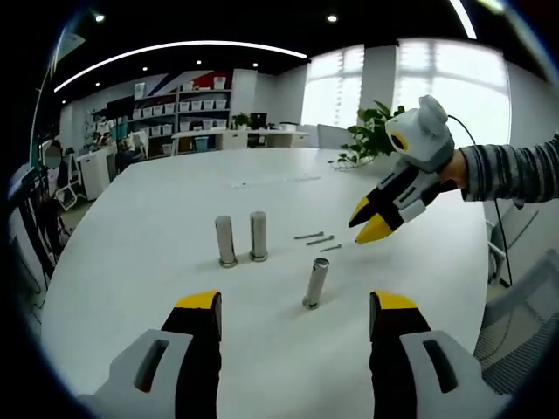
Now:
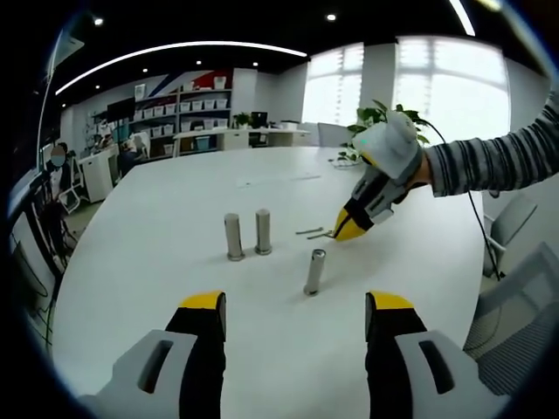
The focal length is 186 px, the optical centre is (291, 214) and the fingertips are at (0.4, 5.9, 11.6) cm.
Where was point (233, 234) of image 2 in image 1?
[225, 238]
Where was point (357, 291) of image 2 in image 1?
[359, 304]
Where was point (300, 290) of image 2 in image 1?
[298, 302]
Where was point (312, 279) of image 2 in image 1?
[312, 291]
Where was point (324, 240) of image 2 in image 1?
[325, 246]
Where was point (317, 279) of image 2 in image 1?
[318, 292]
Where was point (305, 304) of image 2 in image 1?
[304, 316]
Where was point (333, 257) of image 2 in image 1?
[335, 268]
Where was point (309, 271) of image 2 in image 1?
[309, 283]
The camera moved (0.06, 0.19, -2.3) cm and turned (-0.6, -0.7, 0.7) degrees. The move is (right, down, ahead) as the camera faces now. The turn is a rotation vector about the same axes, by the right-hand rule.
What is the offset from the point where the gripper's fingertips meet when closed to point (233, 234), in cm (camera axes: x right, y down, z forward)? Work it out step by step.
Match in image 1: (225, 238)
Lens distortion: small
With the camera's turn undone = (225, 238) rotated by (0.6, 0.7, -0.7) degrees = (228, 237)
Disparity in x = 228 − 233 = -5 px, too small to triangulate
Depth ≈ 22.9 cm
Right of the camera ≈ -7.4 cm
Down from the camera ≈ 2.6 cm
Offset = (right, down, depth) − fingertips = (-7.4, 2.6, 22.9) − (0.4, 5.9, 11.6) = (-7.8, -3.3, 11.3) cm
Between the fingers? no
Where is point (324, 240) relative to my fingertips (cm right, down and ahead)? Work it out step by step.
Match in image 1: (325, 246)
Lens distortion: small
With the camera's turn undone = (325, 246) rotated by (0.6, 0.7, -0.7) degrees = (328, 244)
Disparity in x = 328 − 324 = 4 px, too small to triangulate
Depth ≈ 30.6 cm
Right of the camera ≈ 5.6 cm
Down from the camera ≈ 4.4 cm
Offset = (right, down, depth) − fingertips = (5.6, 4.4, 30.6) − (0.4, 5.9, 11.6) = (5.2, -1.5, 19.0) cm
Between the fingers? no
